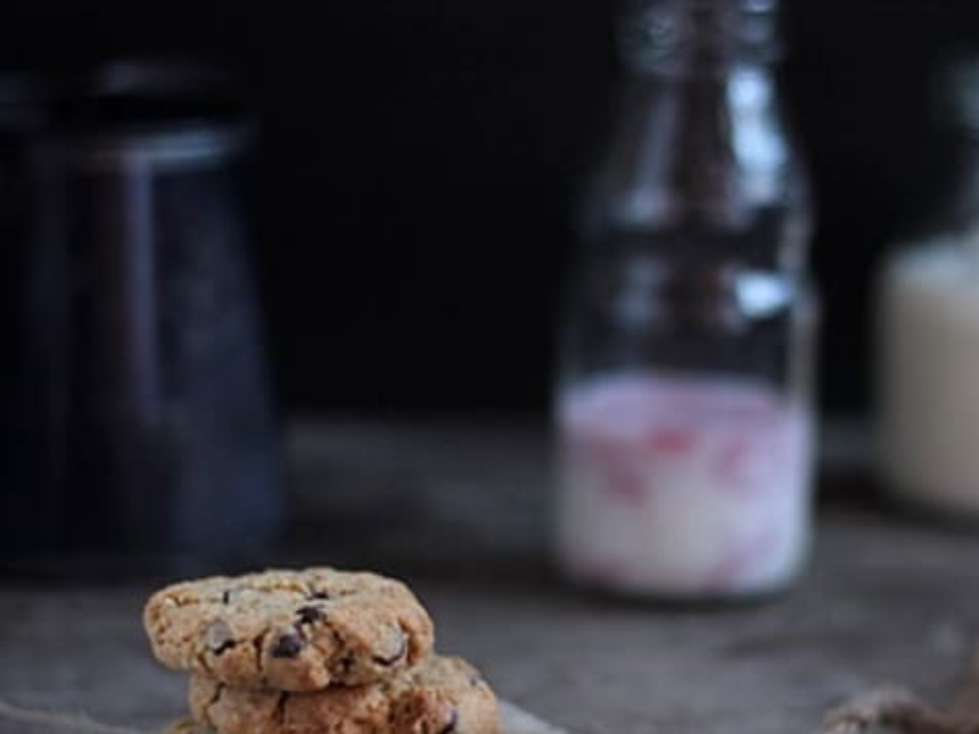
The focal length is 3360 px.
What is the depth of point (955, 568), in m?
0.994
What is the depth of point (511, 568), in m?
0.974
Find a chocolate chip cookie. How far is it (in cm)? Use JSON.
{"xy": [356, 716], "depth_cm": 71.7}
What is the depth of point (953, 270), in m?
1.031
